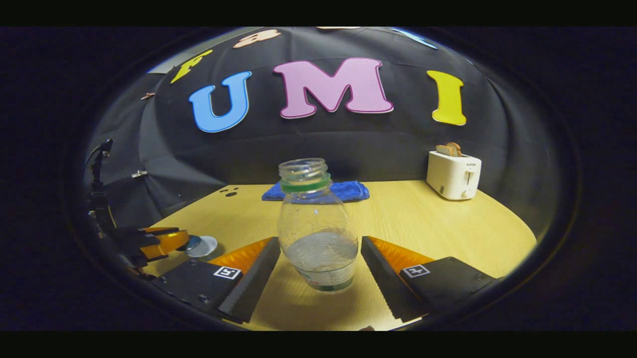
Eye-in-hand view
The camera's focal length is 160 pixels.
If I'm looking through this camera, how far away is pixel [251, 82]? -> 441 mm.
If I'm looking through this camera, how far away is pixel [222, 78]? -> 421 mm.
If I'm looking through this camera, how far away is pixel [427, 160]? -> 531 mm.
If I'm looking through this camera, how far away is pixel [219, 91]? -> 453 mm.
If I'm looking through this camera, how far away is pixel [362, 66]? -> 387 mm.
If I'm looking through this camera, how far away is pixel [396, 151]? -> 536 mm.
